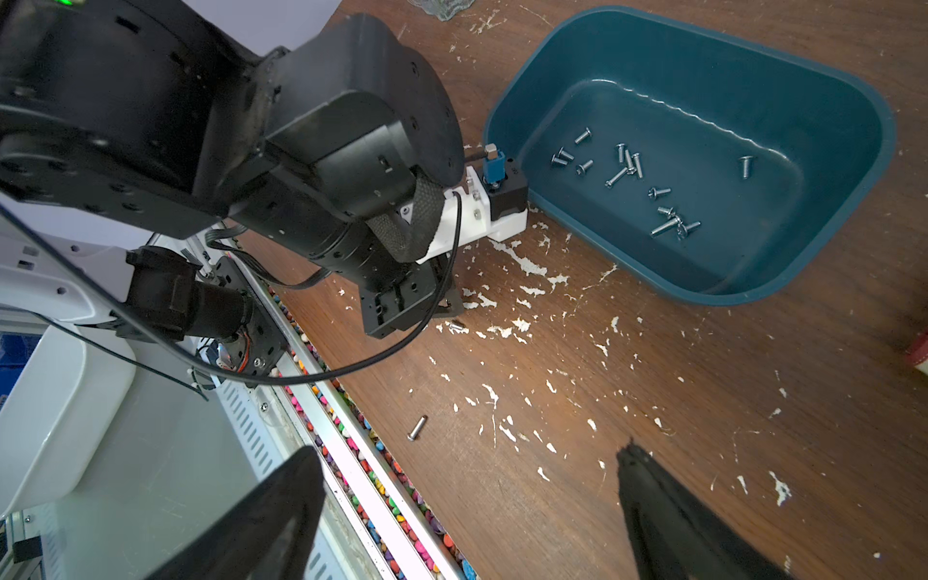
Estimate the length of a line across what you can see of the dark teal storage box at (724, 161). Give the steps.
Actual span ≈ 24.5 cm
Edges: (545, 40), (833, 234)
Apparent span = √((833 − 545)² + (234 − 40)²) = 347 px
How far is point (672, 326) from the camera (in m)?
0.258
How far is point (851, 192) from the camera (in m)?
0.183
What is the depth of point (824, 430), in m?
0.213
